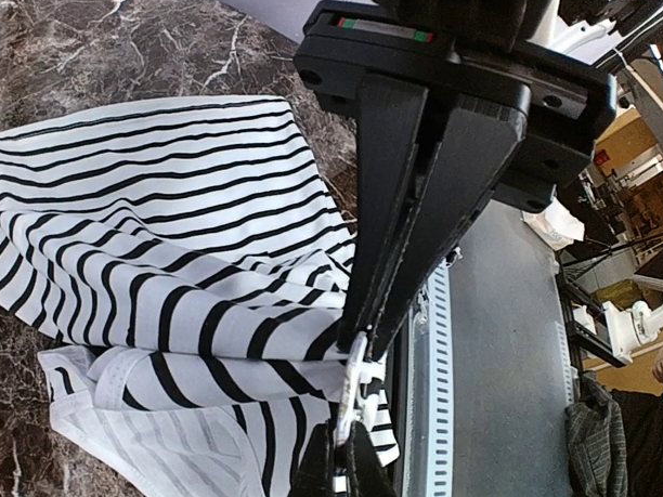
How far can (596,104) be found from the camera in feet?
0.284

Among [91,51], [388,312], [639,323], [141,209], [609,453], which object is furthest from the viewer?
[639,323]

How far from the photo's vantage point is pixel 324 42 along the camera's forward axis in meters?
0.101

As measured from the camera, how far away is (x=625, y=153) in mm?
3510

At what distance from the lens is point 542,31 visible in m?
0.083

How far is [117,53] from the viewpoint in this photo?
0.299 m

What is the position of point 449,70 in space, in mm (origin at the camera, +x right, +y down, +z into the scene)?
(33, -49, 91)

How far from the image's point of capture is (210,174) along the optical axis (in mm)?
309

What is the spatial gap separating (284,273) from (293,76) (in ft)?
0.934

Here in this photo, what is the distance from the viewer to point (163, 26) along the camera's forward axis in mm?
352

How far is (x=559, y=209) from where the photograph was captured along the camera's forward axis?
2.279 feet

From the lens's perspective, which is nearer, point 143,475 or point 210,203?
point 143,475

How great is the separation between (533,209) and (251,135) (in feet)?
0.952

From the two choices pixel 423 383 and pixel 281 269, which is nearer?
pixel 281 269

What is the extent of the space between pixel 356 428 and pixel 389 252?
4.8 centimetres

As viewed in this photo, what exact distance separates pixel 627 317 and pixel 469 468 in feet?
2.465

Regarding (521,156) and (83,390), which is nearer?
(521,156)

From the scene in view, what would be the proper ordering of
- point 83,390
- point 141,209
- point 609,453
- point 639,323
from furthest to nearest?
point 639,323, point 609,453, point 141,209, point 83,390

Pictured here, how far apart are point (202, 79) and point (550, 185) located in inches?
14.00

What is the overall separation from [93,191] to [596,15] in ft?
1.137

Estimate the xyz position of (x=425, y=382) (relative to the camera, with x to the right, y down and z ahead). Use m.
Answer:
(0.095, 0.135, 0.351)

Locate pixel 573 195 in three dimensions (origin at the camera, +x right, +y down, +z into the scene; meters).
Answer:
(2.259, -0.488, 2.942)

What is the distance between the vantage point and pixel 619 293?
279.9 cm
